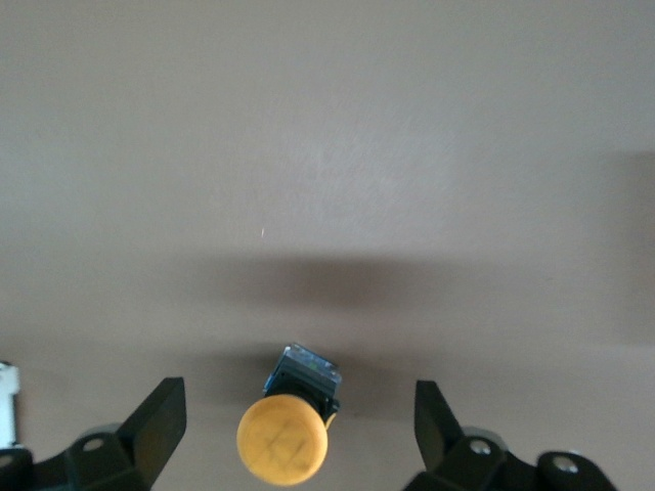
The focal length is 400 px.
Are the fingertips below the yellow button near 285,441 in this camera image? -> no
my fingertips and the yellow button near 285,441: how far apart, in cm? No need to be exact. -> about 2 centimetres
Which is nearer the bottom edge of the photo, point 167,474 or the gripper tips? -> point 167,474
